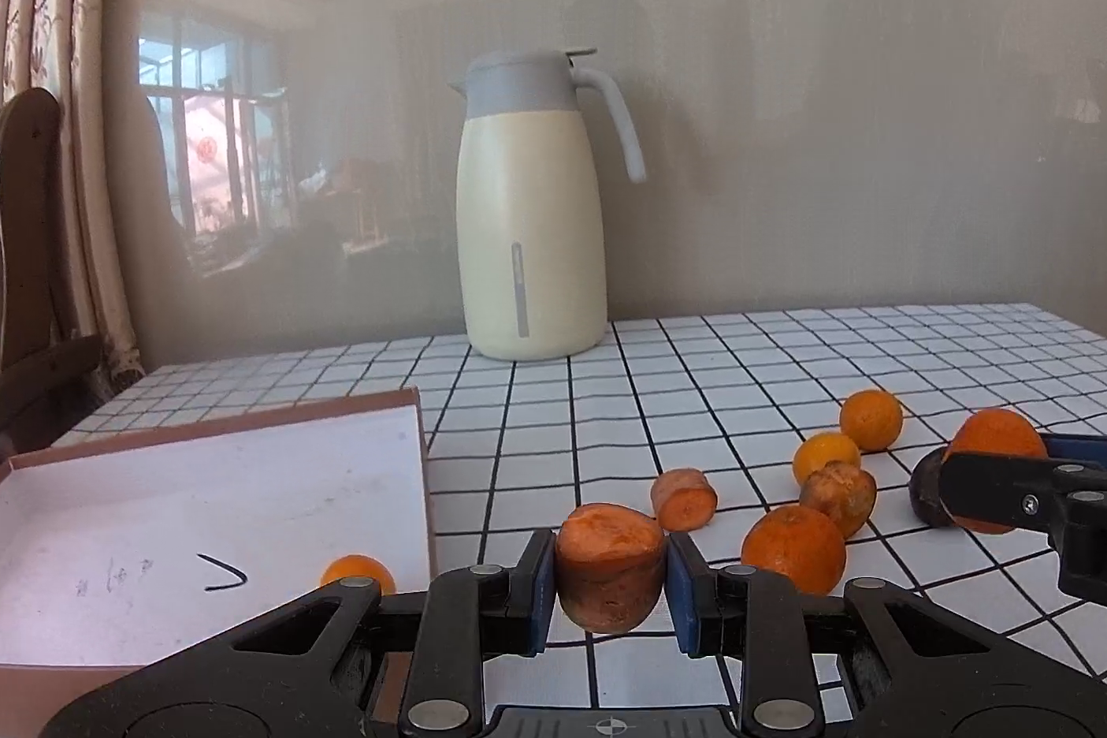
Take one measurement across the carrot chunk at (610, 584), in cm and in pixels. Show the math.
Actual size ~ 3.3 cm
Endpoints: (610, 504), (610, 634)
Size in pixels = 634 - 504 = 130 px
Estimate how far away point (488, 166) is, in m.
0.453
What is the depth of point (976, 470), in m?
0.140
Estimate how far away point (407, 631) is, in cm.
8.9
